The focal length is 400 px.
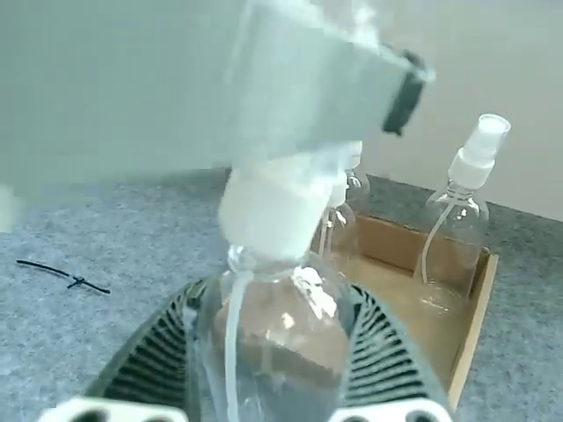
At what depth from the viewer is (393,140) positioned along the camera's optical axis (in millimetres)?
471

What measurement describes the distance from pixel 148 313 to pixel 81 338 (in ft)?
0.15

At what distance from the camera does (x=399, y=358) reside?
88 mm

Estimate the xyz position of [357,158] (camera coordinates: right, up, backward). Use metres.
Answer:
(0.048, 0.038, -0.287)

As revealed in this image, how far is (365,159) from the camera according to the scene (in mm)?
502

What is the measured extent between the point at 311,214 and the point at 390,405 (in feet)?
0.14

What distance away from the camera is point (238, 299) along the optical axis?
10.0 cm

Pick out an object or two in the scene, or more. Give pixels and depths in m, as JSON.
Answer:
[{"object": "bottle", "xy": [274, 360], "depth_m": 0.100}]

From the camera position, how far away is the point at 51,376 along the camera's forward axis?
0.851 ft

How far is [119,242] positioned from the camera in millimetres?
388

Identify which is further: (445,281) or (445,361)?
(445,281)

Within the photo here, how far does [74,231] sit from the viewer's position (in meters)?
0.40

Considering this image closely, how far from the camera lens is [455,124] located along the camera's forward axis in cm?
42.6

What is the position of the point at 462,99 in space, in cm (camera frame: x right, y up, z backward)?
(17.7, 11.6, -41.2)

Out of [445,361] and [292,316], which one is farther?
[445,361]

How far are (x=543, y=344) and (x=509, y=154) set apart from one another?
0.21 metres

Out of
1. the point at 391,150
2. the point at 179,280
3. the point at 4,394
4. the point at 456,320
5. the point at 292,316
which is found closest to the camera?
the point at 292,316

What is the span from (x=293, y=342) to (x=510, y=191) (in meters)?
0.41
